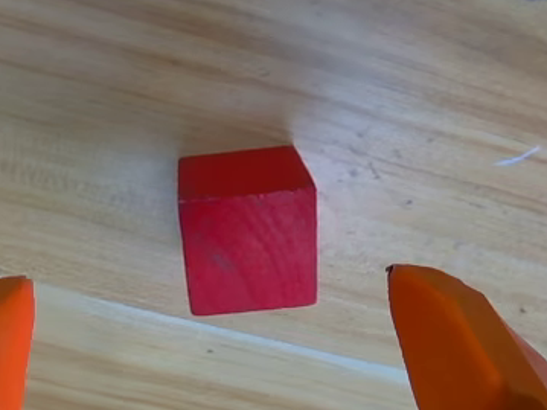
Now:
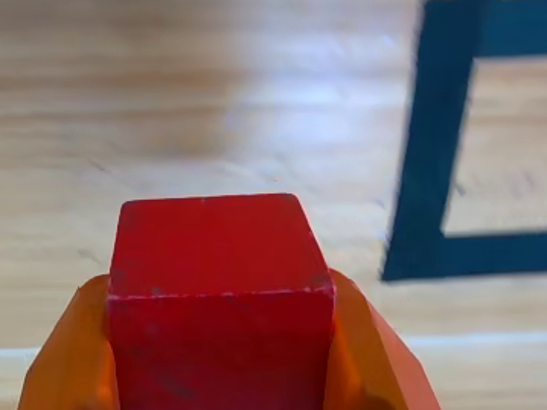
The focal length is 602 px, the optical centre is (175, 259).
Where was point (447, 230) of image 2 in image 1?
out of view
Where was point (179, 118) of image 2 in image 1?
[471, 149]
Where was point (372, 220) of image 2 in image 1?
out of view
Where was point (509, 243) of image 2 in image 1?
out of view
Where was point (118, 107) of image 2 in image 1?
[423, 121]
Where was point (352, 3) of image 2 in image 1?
out of view
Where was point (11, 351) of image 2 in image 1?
[192, 324]
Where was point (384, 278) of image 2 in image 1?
out of view
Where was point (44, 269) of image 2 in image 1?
hidden
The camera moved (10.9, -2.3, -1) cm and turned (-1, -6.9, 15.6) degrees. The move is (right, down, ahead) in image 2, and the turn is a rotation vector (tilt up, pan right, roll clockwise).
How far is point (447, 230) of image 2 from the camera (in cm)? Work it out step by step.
Match in image 1: out of view, so can't triangulate
Depth ≈ 22.0 cm
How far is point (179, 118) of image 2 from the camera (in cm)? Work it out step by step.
Match in image 1: (471, 149)
Lens distortion: small
With the camera's turn undone = (471, 149) rotated by (1, 6.9, -15.6) degrees = (522, 39)
Disparity in x = 522 − 179 = 343 px
Pixels from centre = 522 − 175 = 347 px
Depth = (focal length × move right − pixels from centre × move ahead) / disparity = (602 × 10.9 − 347 × (-1)) / 343 = (6561.8 − (-347)) / 343 = 6908.8 / 343 = 20.1 cm
